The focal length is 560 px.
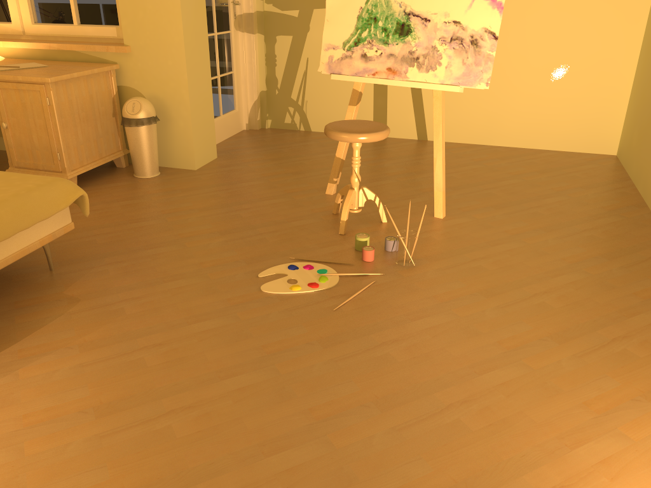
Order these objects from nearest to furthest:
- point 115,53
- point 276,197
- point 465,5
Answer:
1. point 465,5
2. point 276,197
3. point 115,53

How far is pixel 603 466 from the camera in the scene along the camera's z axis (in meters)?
1.59

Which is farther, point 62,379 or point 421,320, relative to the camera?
point 421,320

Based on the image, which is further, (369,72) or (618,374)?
(369,72)

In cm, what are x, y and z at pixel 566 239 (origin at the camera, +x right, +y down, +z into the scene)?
(128, -2, 301)

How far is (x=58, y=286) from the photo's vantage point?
8.22ft

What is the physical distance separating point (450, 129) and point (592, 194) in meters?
1.48

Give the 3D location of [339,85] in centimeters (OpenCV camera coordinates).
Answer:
(12, -139, 495)

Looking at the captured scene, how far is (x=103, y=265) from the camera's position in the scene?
269 cm

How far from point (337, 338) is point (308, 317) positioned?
19 cm

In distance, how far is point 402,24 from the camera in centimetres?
313

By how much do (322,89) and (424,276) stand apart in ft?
9.42

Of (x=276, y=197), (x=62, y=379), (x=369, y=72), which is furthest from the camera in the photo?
(x=276, y=197)

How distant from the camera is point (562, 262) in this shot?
2758mm

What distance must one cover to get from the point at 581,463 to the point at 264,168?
304 cm

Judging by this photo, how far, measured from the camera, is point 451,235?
10.0 ft

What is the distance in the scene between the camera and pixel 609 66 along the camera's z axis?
429cm

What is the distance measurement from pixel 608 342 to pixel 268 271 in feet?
4.75

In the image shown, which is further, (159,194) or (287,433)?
(159,194)

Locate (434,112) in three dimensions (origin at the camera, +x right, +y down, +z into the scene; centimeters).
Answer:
(61, -74, 317)

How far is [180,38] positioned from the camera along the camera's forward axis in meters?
3.71

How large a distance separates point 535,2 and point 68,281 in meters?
3.81

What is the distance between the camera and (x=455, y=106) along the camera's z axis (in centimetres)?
474
